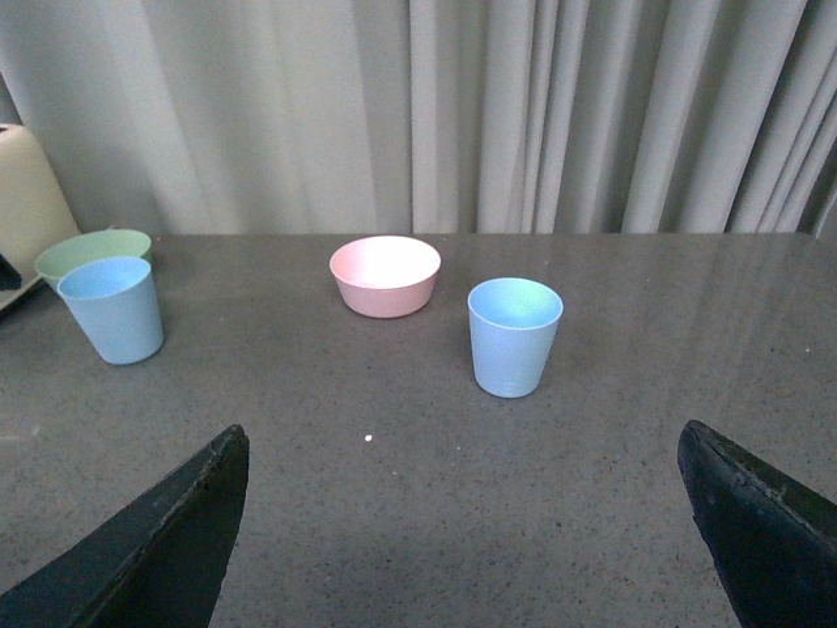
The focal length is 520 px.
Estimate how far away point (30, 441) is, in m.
0.413
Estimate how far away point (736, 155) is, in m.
0.656
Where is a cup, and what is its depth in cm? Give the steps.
Position in the image: (515, 313)
Endpoints: (515, 278), (515, 397)
Size in the image = 397 - 278 = 119 px
True size ≈ 10.6 cm
Depth = focal length × true size / size in the image = 520 × 10.6 / 119 = 46.3 cm
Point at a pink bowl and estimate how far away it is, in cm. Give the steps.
Position in the image: (385, 274)
Endpoints: (335, 276), (436, 276)
Size in the image = 436 - 335 = 101 px
True size ≈ 11.7 cm
Depth = focal length × true size / size in the image = 520 × 11.7 / 101 = 60.2 cm
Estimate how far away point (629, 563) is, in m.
0.326
